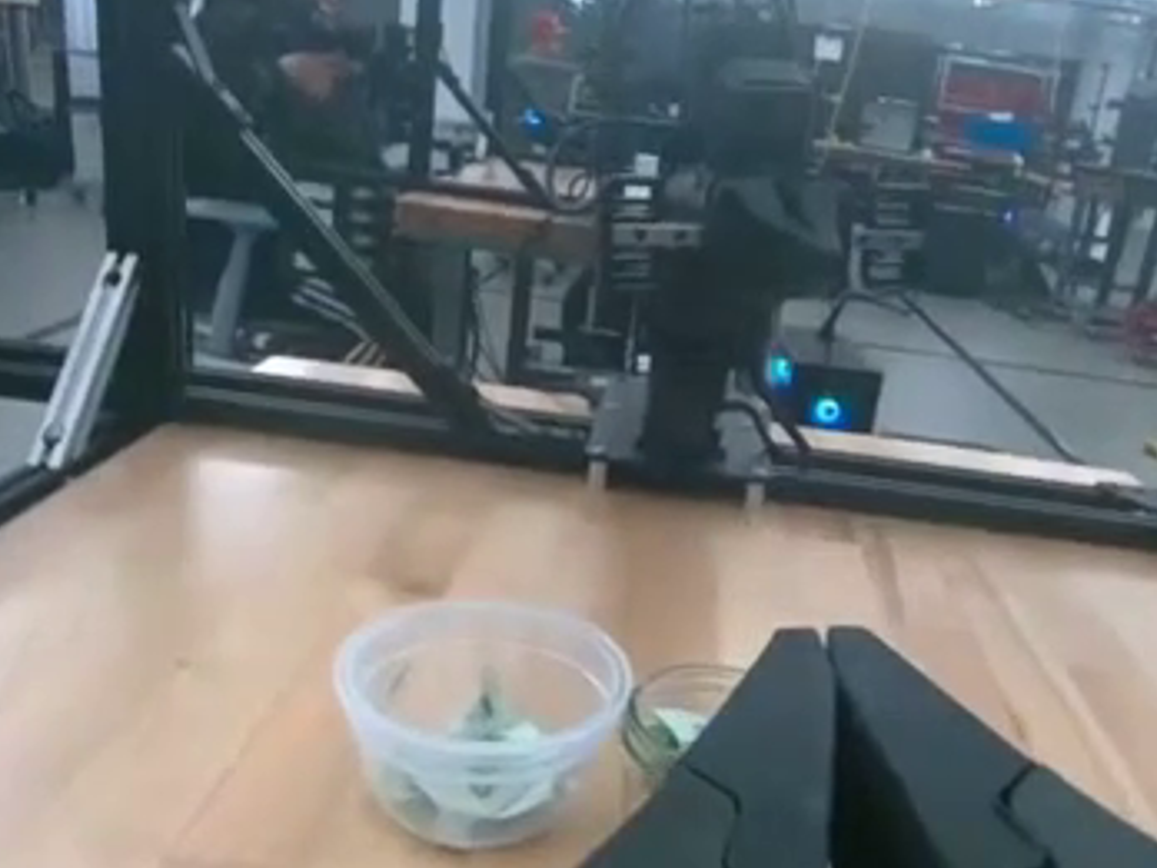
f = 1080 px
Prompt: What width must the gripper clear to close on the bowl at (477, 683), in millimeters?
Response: 86 mm

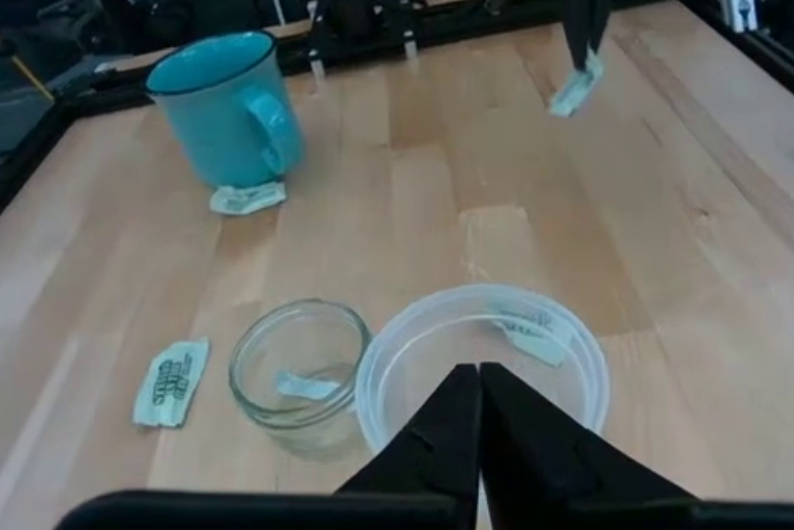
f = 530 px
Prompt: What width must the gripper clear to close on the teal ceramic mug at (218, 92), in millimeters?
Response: 92 mm

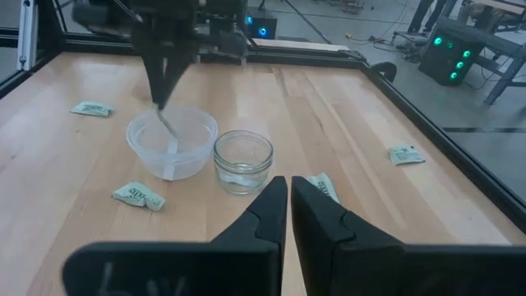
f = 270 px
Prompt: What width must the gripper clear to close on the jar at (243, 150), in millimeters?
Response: 66 mm

